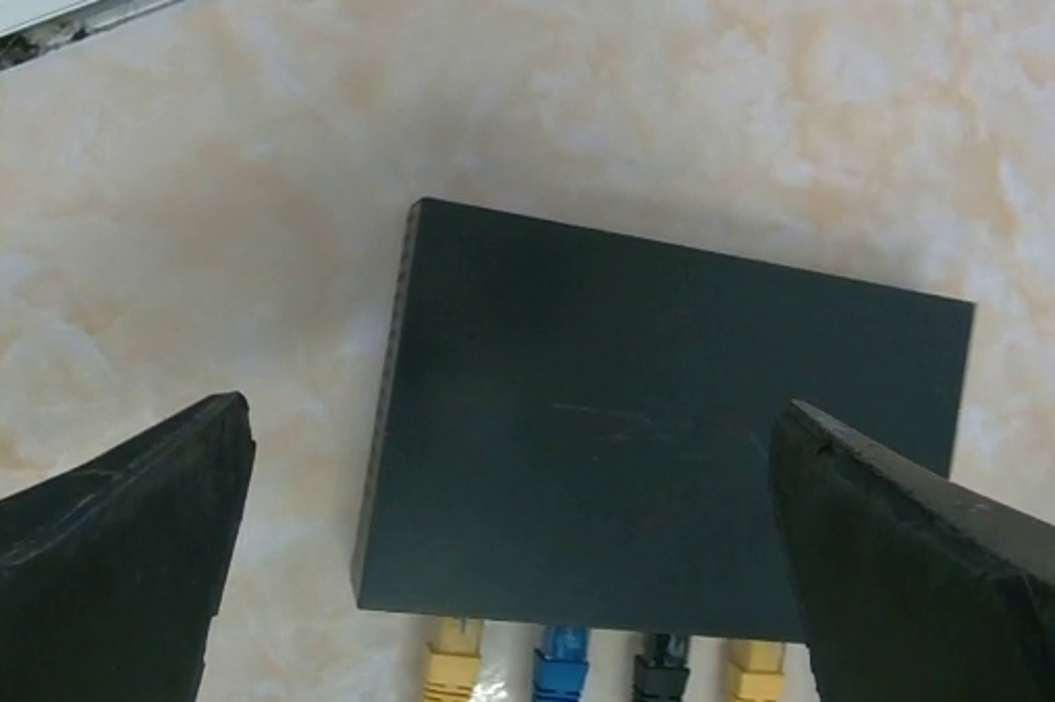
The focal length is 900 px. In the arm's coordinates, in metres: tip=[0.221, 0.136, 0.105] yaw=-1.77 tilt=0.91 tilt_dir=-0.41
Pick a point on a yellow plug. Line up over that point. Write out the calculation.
Yellow plug: at (759, 659)
Spot straight below the gripper: (428, 393)
Error right in the picture ≈ 0.095 m
Error up in the picture ≈ -0.076 m
Picture right, in the arm's axes = (cos(yaw), sin(yaw)) = (cos(-1.77), sin(-1.77)) = (-0.198, -0.980)
Picture up, in the arm's axes = (-sin(yaw), cos(yaw)) = (0.980, -0.198)
Move = error right × picture right + error up × picture up = 0.095 × (-0.198, -0.980) + (-0.076) × (0.980, -0.198) = (-0.093, -0.078) m
New position = tip + move = (0.221, 0.136) + (-0.093, -0.078) = (0.128, 0.058) m
Length of the move = √((-0.093)² + (-0.078)²) = 0.121 m
Lined up already (within 0.02 m)? 0.121 ≥ 0.02, so no
